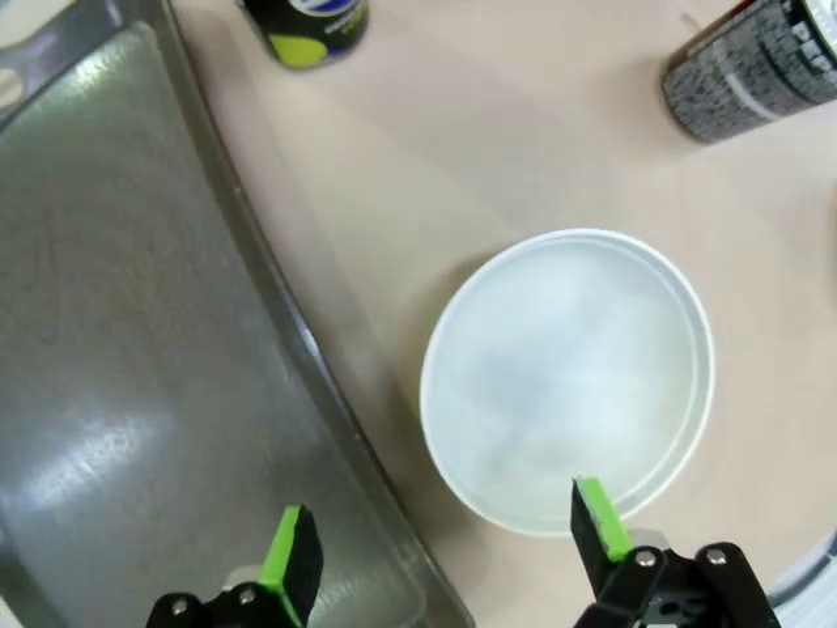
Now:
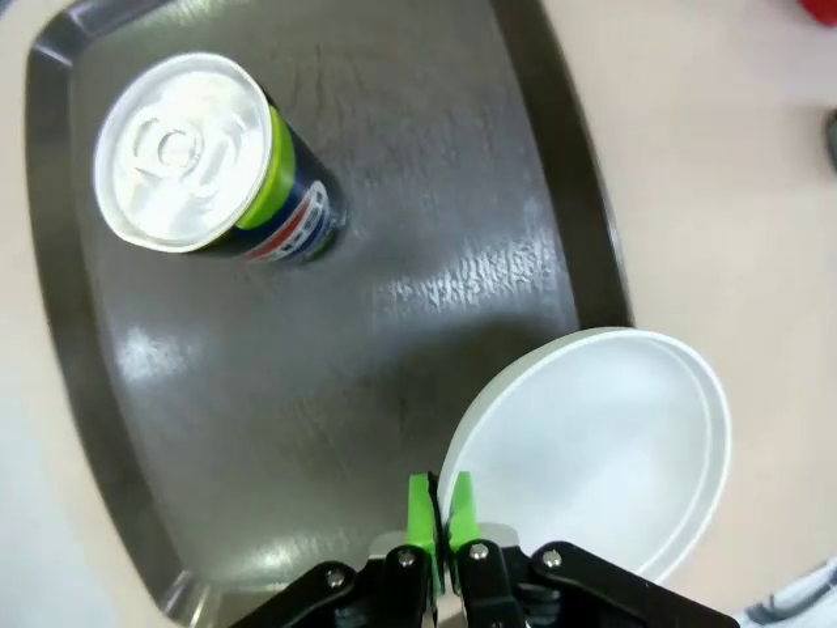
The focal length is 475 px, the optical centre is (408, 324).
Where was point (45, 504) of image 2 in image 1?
out of view
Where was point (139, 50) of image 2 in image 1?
out of view
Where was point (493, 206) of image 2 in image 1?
[210, 330]
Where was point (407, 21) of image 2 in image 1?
[102, 159]
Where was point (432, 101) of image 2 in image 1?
[134, 238]
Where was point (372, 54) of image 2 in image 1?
[78, 206]
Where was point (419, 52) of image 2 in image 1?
[116, 189]
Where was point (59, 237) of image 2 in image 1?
out of view
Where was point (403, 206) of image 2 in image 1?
[131, 352]
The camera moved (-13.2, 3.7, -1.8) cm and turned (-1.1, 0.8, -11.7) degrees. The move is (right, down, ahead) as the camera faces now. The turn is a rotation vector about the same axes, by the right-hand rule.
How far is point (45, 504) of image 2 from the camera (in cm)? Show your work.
Match in image 1: out of view, so can't triangulate
Estimated depth ~ 22.2 cm
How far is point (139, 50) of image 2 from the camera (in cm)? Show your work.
Match in image 1: out of view, so can't triangulate
Estimated depth ~ 19.2 cm
